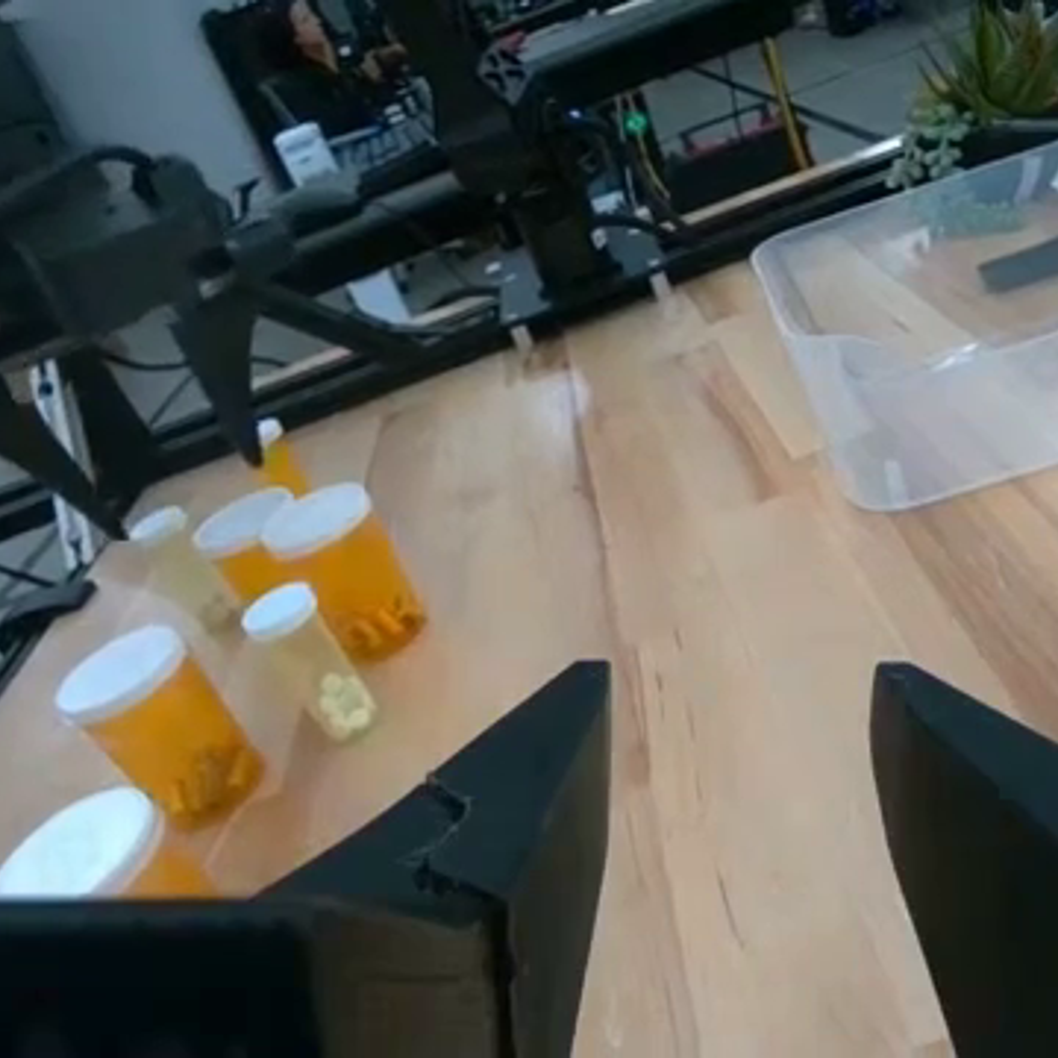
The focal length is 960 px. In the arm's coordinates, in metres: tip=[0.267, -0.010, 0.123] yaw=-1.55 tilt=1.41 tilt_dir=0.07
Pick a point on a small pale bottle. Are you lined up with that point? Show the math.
Small pale bottle: at (307, 662)
Going straight down, the gripper lands: below the picture
Gap right in the picture ≈ -0.179 m
Gap up in the picture ≈ 0.194 m
Picture right, in the arm's axes = (cos(yaw), sin(yaw)) = (cos(-1.55), sin(-1.55)) = (0.021, -1.000)
Picture up, in the arm's axes = (-sin(yaw), cos(yaw)) = (1.000, 0.021)
Move = gap right × picture right + gap up × picture up = -0.179 × (0.021, -1.000) + 0.194 × (1.000, 0.021) = (0.190, 0.183) m
Goal = tip + move = (0.267, -0.010) + (0.190, 0.183) = (0.457, 0.173) m
Distance to move = √(0.190² + 0.183²) = 0.264 m
Lined up (within 0.02 m)? 0.264 ≥ 0.02, so no
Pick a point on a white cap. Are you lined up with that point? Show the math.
White cap: at (130, 665)
Going straight down, the gripper lands: below the picture
Gap right in the picture ≈ -0.230 m
Gap up in the picture ≈ 0.180 m
Picture right, in the arm's axes = (cos(yaw), sin(yaw)) = (cos(-1.55), sin(-1.55)) = (0.021, -1.000)
Picture up, in the arm's axes = (-sin(yaw), cos(yaw)) = (1.000, 0.021)
Move = gap right × picture right + gap up × picture up = -0.230 × (0.021, -1.000) + 0.180 × (1.000, 0.021) = (0.175, 0.234) m
Goal = tip + move = (0.267, -0.010) + (0.175, 0.234) = (0.442, 0.224) m
Distance to move = √(0.175² + 0.234²) = 0.292 m
Lined up (within 0.02 m)? 0.292 ≥ 0.02, so no
